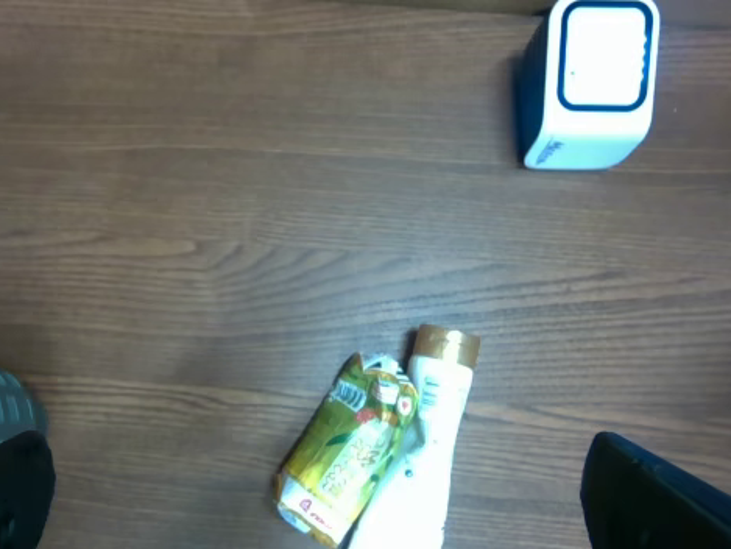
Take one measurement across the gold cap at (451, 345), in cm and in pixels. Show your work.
Physical size ≈ 4.7 cm
Edge pixels: (417, 338), (478, 352)
Size in pixels = √((478 − 417)² + (352 − 338)²) = 63 px
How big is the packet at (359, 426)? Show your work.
Physical size ≈ 13.8 cm
Edge pixels: (298, 529), (398, 363)
Size in pixels = √((398 − 298)² + (529 − 363)²) = 194 px
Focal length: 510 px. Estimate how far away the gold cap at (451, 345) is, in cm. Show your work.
Depth = focal length × physical size / size in pixels = 510 × 4.7 / 63 = 38.0 cm
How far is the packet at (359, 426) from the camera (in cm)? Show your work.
Depth = focal length × physical size / size in pixels = 510 × 13.8 / 194 = 36.3 cm
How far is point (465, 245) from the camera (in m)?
0.443
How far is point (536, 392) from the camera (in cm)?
41.7
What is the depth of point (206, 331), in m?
0.424
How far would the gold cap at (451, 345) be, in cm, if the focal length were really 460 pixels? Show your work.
Depth = focal length × physical size / size in pixels = 460 × 4.7 / 63 = 34.3 cm
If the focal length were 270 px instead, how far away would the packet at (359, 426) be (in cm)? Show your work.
Depth = focal length × physical size / size in pixels = 270 × 13.8 / 194 = 19.2 cm
